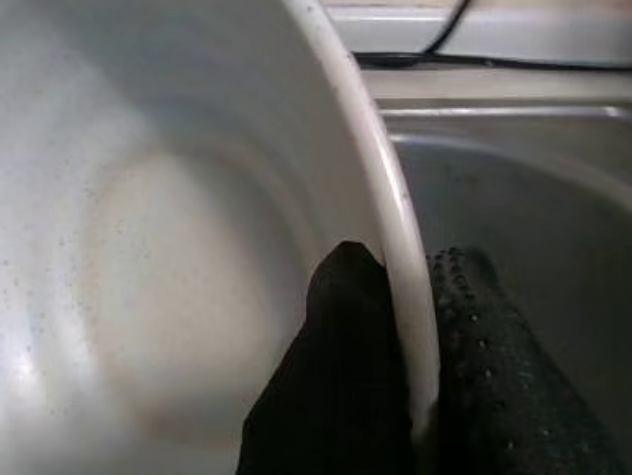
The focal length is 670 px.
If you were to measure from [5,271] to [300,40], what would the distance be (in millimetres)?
113

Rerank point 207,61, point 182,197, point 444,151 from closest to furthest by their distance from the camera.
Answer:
1. point 207,61
2. point 182,197
3. point 444,151

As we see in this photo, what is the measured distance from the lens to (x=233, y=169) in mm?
129

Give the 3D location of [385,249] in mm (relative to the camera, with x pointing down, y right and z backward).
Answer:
(1, 8, -70)

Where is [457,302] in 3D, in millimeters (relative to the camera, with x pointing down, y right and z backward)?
(7, 16, -71)

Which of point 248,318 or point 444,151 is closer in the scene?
point 248,318

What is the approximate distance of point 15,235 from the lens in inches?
6.09

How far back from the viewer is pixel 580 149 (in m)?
0.32

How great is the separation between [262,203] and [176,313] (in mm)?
34

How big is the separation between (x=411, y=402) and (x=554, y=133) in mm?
299

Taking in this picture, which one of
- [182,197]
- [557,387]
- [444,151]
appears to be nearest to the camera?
[557,387]

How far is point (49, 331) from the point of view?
0.512 feet

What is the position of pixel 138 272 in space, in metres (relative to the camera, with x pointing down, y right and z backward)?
(0.008, -0.039, -0.146)

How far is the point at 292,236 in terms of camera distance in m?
0.12

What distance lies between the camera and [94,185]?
0.15m

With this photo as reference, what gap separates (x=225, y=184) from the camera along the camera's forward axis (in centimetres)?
13.2

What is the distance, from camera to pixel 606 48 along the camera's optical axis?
0.40m

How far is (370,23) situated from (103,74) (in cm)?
29.9

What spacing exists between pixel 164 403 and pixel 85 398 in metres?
0.02

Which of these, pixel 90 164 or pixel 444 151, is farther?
pixel 444 151

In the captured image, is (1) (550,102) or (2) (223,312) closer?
(2) (223,312)

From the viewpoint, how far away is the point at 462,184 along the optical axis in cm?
33.8
